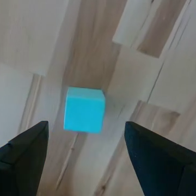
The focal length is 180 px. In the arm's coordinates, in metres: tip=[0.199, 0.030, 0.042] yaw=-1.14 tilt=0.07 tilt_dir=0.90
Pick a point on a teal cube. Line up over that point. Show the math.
Teal cube: pixel (84, 110)
Where the gripper would land: (88, 114)
Gap right in the picture ≈ -0.003 m
Gap up in the picture ≈ 0.003 m
Picture right, in the arm's axes = (cos(yaw), sin(yaw)) = (cos(-1.14), sin(-1.14)) = (0.418, -0.909)
Picture up, in the arm's axes = (-sin(yaw), cos(yaw)) = (0.909, 0.418)
Move = gap right × picture right + gap up × picture up = -0.003 × (0.418, -0.909) + 0.003 × (0.909, 0.418) = (0.001, 0.004) m
Goal = tip + move = (0.199, 0.030) + (0.001, 0.004) = (0.200, 0.034) m
Length of the move = √(0.001² + 0.004²) = 0.004 m
Lined up before the move (within 0.02 m)? 0.004 < 0.02, so yes
